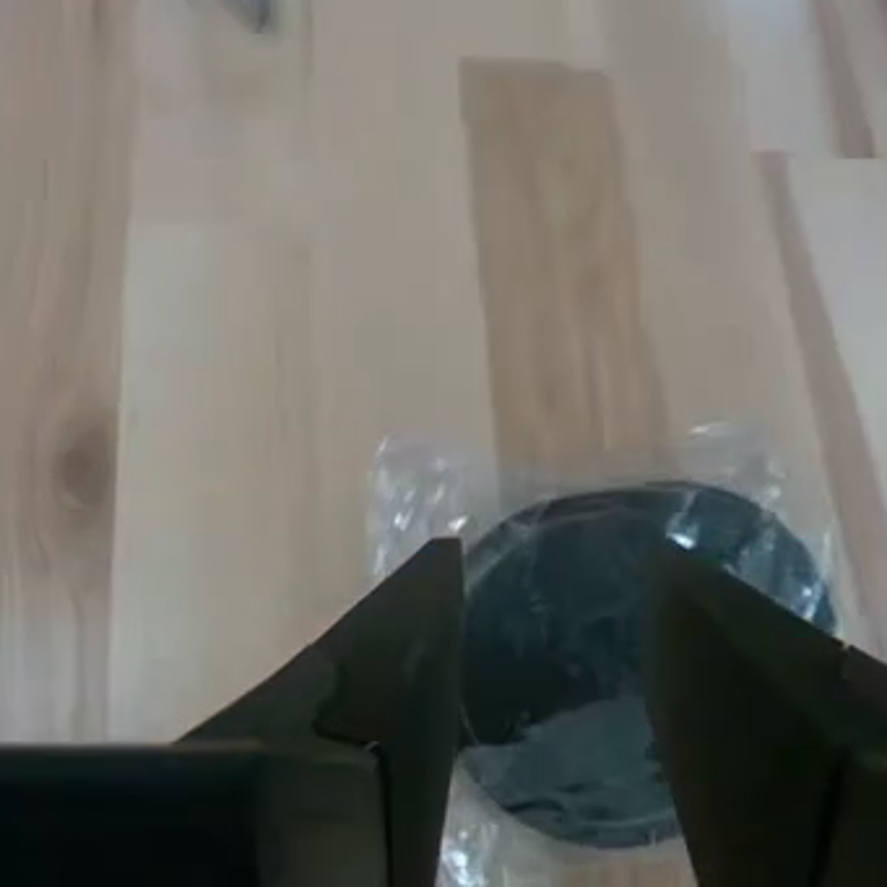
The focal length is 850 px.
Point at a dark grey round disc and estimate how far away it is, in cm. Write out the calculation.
Position in the image: (557, 729)
Endpoints: (493, 797), (727, 492)
Size in pixels = √((727 - 493)² + (797 - 492)²) = 384 px
Actual size ≈ 8.6 cm
Depth = focal length × actual size / size in pixels = 850 × 8.6 / 384 = 19.0 cm
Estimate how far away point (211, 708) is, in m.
0.174
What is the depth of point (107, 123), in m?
0.213
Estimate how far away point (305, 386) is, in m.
0.201
